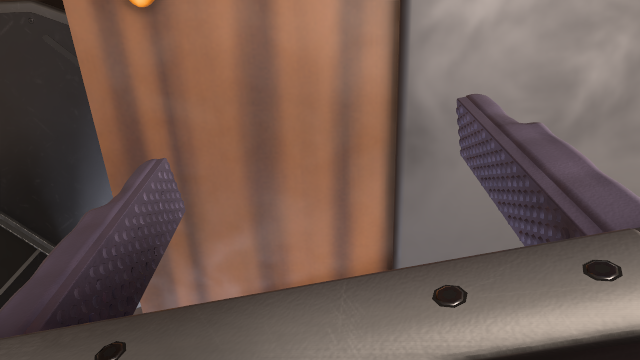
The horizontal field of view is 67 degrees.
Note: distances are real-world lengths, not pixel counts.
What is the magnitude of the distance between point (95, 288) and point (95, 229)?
2.1cm

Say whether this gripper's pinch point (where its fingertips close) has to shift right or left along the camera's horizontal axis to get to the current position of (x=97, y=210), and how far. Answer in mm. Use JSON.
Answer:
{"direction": "left", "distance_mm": 67}

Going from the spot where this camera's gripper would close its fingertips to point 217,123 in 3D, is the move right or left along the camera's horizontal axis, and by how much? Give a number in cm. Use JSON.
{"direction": "left", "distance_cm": 5.2}

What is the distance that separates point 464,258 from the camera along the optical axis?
0.244 ft

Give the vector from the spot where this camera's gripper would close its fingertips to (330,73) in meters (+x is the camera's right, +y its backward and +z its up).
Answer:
(0.008, -0.061, 0.045)

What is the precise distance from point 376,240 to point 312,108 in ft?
0.298

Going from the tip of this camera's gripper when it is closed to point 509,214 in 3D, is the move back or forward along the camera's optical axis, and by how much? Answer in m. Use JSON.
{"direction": "back", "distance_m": 0.048}

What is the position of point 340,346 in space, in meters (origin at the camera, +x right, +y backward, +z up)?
(0.003, -0.063, -0.022)

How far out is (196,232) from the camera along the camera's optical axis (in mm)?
287

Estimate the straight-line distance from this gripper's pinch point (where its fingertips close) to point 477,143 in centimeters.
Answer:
6.1

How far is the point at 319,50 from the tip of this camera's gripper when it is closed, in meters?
0.079

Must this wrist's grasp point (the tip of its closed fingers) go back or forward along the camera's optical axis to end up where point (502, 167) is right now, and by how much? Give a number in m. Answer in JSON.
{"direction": "back", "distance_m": 0.052}

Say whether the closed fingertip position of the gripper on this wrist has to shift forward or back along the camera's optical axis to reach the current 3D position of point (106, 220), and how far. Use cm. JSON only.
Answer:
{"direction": "back", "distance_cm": 4.4}

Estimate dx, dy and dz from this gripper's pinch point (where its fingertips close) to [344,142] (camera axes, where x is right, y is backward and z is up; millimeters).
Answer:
(16, -77, 12)

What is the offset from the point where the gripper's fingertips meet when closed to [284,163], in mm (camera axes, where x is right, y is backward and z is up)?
(-17, -82, 0)

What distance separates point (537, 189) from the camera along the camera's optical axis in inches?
4.38

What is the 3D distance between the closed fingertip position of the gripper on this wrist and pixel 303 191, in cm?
9.2

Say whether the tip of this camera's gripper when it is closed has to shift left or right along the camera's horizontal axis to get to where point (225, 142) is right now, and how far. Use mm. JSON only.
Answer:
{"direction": "left", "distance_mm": 49}

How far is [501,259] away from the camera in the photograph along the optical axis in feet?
0.237

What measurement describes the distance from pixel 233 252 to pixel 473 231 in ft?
0.465
